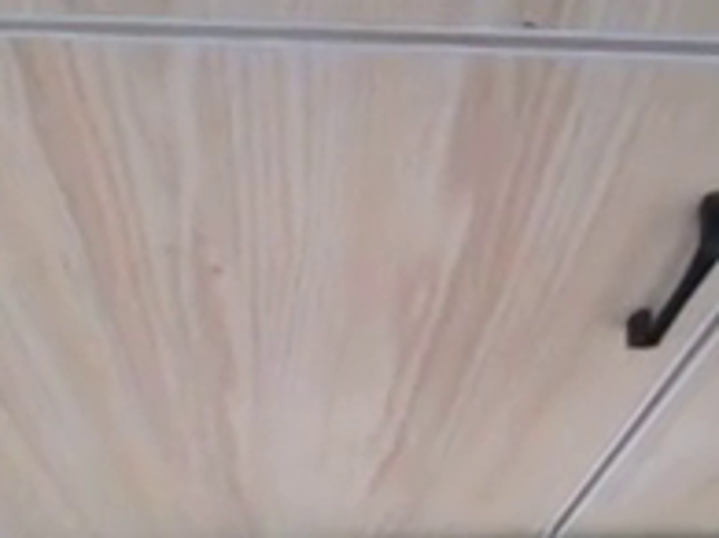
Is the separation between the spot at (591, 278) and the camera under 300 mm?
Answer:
no
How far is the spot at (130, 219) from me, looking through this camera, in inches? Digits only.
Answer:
19.0
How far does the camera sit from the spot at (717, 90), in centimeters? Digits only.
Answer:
40.2
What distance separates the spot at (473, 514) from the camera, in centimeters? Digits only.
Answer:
86.1
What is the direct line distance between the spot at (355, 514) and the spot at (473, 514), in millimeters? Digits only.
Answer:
82
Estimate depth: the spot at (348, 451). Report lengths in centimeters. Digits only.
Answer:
73.5
